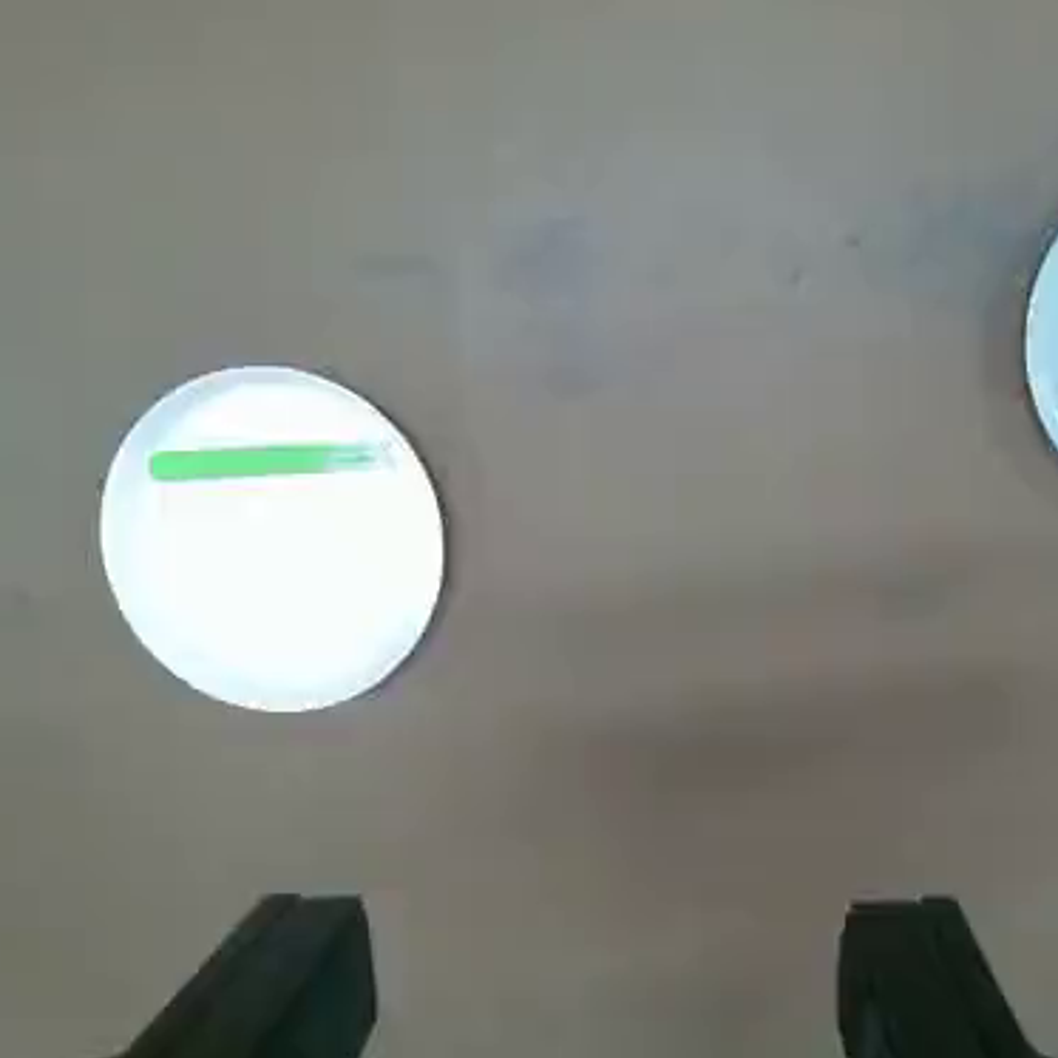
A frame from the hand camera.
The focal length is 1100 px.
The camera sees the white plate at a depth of 59.4 cm.
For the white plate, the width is 19.0 cm.
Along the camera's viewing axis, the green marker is 58.3 cm out.
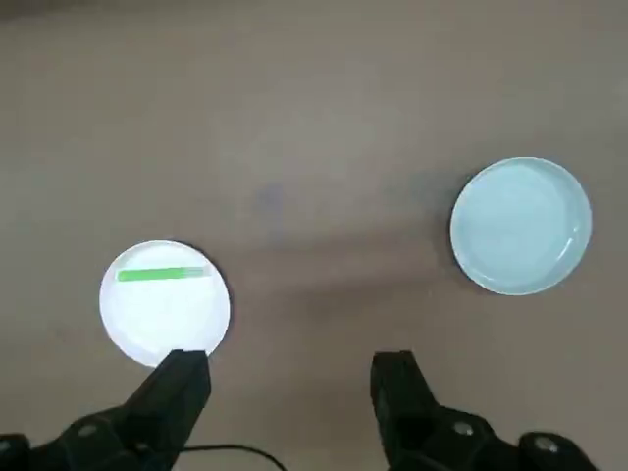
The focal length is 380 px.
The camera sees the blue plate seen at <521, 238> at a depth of 51.1 cm.
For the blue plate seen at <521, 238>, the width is 18.7 cm.
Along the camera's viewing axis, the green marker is 53.0 cm out.
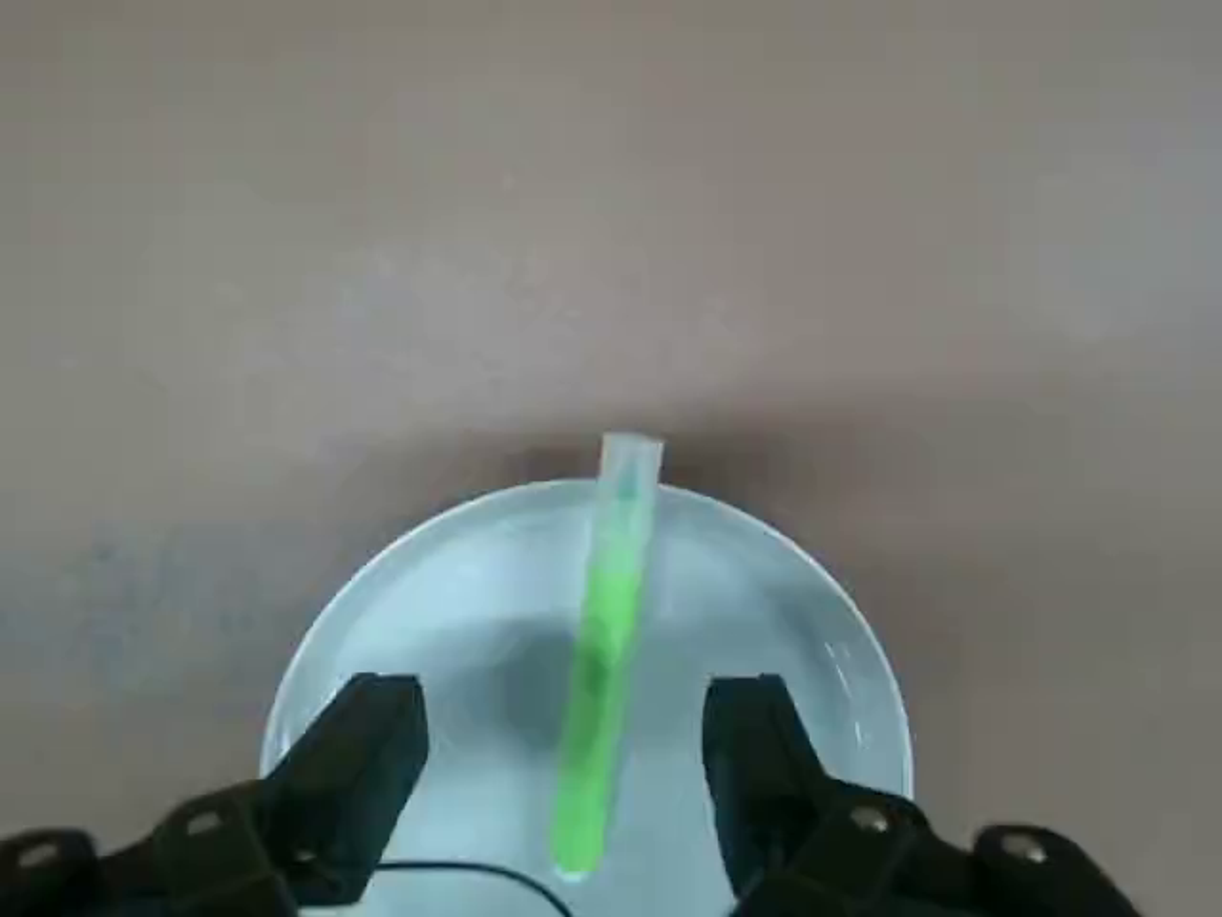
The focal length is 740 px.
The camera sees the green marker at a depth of 20.2 cm.
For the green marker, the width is 1.6 cm.
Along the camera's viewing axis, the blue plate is 20.9 cm out.
